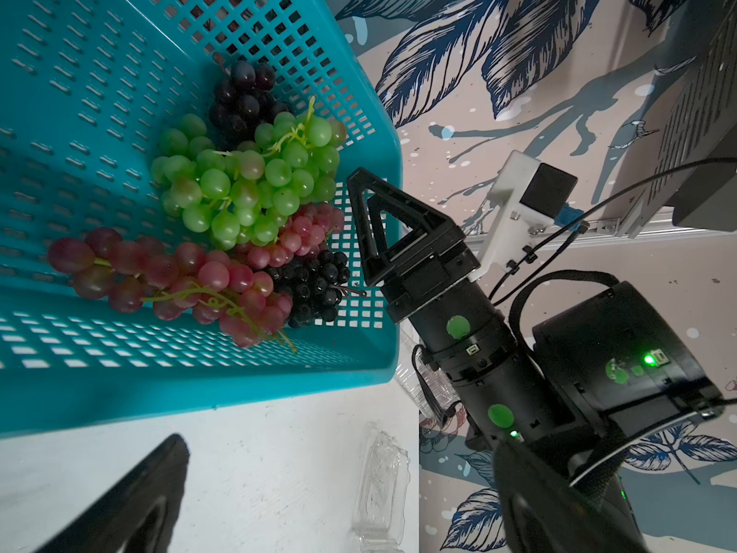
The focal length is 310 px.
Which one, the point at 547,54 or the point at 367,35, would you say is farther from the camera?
the point at 547,54

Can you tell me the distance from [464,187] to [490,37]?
292 millimetres

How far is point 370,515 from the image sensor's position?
48.5 centimetres

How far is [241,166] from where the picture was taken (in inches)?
7.74

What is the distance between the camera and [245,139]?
9.30 inches

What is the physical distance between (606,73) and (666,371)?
1.087 feet

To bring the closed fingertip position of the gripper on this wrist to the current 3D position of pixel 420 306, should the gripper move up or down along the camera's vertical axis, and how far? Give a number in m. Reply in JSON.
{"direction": "up", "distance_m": 0.031}

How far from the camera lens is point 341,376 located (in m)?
0.22

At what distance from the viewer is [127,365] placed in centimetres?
10.9

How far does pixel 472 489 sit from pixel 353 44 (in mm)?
799

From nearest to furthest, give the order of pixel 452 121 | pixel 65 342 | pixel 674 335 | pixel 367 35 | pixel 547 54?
1. pixel 65 342
2. pixel 674 335
3. pixel 367 35
4. pixel 547 54
5. pixel 452 121

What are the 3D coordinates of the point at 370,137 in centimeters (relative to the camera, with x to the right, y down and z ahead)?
(0.1, -14.8, 35.0)

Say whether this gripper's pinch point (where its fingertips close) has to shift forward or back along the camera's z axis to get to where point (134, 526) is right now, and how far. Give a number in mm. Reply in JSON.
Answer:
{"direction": "back", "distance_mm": 27}

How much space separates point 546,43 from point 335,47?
22.0 centimetres

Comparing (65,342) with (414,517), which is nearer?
(65,342)

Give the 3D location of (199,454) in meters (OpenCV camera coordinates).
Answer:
(-0.131, 0.129, 0.230)

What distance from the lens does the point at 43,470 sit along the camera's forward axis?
0.15m

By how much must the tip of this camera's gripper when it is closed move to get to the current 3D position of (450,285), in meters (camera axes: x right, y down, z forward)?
(0.059, -0.044, 0.103)

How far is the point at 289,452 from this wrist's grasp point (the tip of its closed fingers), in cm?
27.1

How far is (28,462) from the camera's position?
0.14 m

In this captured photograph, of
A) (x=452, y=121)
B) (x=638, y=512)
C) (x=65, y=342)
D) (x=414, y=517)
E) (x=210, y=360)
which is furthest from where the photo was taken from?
(x=414, y=517)

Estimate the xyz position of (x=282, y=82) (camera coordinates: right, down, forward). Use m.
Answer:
(-0.078, -0.163, 0.269)

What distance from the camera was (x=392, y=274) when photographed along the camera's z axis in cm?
21.3

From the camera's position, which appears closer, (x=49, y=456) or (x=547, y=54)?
(x=49, y=456)

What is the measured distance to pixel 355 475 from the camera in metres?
0.45

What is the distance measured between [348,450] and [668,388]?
36.3cm

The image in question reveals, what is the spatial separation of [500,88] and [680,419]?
34.0cm
